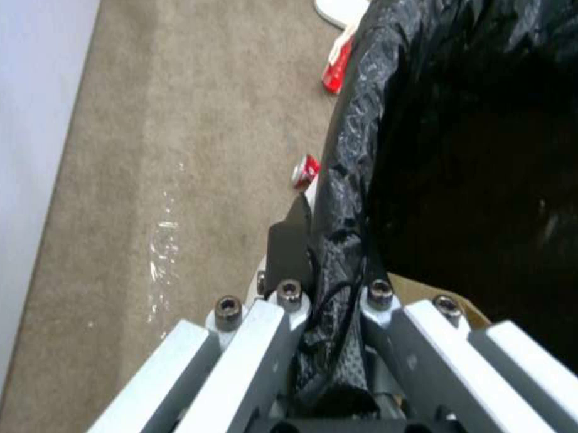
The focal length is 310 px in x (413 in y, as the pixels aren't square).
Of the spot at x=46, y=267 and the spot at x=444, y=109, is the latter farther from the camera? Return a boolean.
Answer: False
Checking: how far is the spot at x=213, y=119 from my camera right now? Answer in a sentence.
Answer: The distance from the camera to the spot at x=213, y=119 is 68.9 cm.
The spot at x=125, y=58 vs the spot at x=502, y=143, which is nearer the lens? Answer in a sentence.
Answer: Of the spot at x=502, y=143 and the spot at x=125, y=58, the one nearer the lens is the spot at x=502, y=143.
